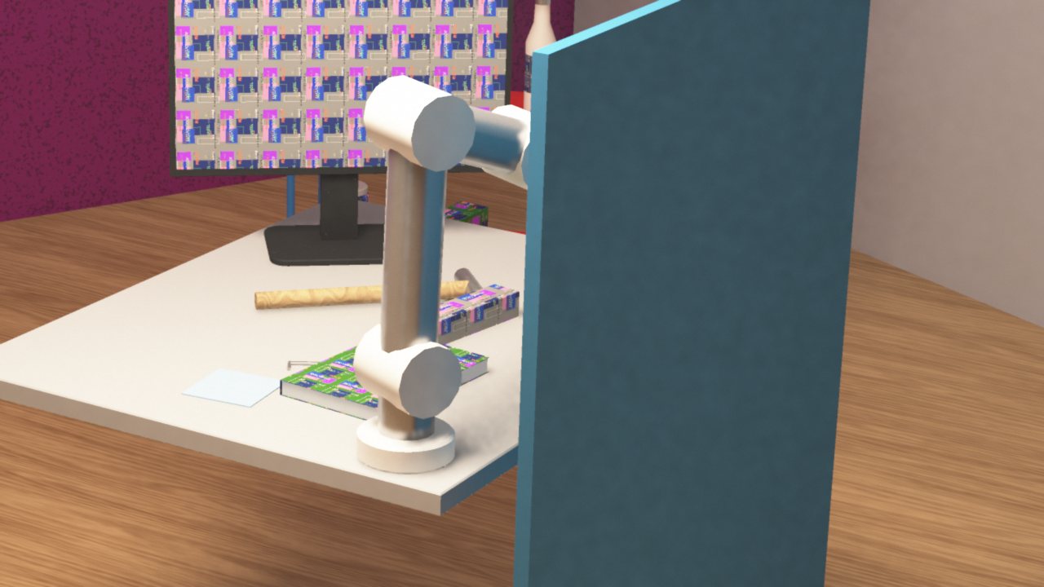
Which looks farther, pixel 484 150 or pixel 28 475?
pixel 28 475

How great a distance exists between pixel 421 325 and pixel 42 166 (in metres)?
3.382

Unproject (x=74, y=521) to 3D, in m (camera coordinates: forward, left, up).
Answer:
(4.712, 0.801, -0.408)

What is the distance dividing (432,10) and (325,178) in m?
0.303

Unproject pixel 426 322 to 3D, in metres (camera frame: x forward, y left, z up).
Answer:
(3.142, 0.113, -0.035)

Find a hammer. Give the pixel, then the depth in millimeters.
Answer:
(355, 293), 3729 millimeters

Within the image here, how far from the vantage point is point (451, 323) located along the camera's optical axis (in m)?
3.601

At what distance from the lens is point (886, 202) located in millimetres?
6220

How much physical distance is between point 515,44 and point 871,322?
5.288 feet

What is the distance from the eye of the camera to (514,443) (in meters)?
3.277

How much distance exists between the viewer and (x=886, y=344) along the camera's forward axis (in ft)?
18.780

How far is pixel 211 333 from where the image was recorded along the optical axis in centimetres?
361.2

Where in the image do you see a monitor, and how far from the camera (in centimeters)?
[316, 94], 389.3 centimeters

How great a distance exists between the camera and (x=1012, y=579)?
15.146ft

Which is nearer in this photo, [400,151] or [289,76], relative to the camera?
[400,151]

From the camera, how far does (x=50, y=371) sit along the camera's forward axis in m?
3.458

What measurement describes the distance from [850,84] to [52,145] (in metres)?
3.093

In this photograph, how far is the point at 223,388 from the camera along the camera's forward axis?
3.415m
